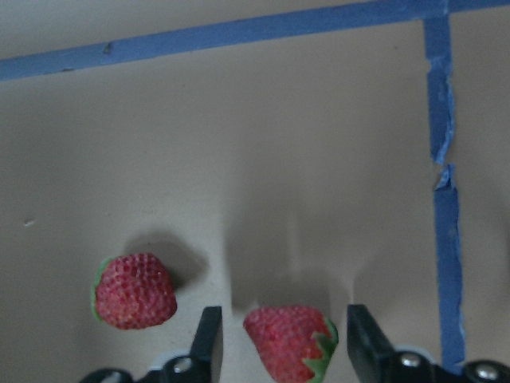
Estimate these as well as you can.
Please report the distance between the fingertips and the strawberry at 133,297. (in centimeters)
6.5 centimeters

